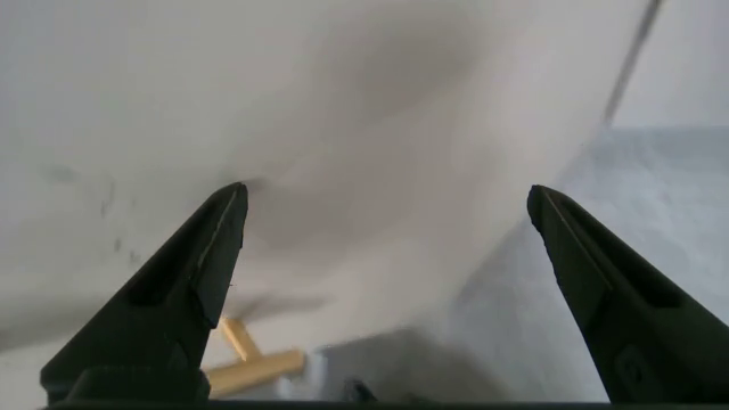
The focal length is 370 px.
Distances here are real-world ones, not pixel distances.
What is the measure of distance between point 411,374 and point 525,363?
0.205 metres

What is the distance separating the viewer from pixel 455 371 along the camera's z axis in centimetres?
67.2

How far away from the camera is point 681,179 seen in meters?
0.594

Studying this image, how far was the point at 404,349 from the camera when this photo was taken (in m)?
0.727

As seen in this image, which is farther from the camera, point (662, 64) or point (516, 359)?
point (516, 359)

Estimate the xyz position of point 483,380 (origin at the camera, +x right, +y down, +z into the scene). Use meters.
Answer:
(0.209, 0.309, 0.646)

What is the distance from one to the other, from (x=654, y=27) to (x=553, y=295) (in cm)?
46.1

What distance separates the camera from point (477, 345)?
0.669m

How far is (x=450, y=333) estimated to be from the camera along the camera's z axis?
2.291ft

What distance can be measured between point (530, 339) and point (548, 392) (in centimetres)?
8.2

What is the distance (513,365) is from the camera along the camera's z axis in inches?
24.90

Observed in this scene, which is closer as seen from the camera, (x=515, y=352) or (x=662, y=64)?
(x=662, y=64)

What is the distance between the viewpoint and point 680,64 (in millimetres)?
338

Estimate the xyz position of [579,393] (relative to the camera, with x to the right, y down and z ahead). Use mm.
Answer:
(338, 297, 578)

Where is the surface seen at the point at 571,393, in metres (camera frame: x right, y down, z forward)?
(0.328, 0.300, 0.582)

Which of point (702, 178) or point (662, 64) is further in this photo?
point (702, 178)

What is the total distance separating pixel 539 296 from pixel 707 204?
28.8cm

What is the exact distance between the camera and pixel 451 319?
2.312ft

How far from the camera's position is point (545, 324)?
631 millimetres

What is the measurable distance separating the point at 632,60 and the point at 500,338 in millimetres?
484

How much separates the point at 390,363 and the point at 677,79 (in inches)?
24.52
